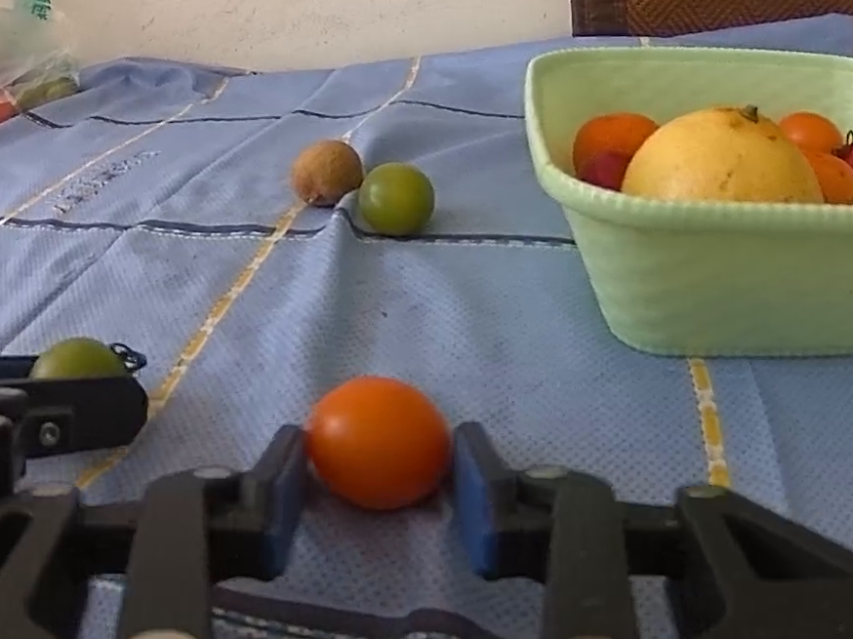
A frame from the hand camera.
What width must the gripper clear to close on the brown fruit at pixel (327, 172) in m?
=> approximately 0.030 m
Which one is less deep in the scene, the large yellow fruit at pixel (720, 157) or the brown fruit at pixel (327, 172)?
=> the large yellow fruit
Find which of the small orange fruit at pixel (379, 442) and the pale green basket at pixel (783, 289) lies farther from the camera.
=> the pale green basket
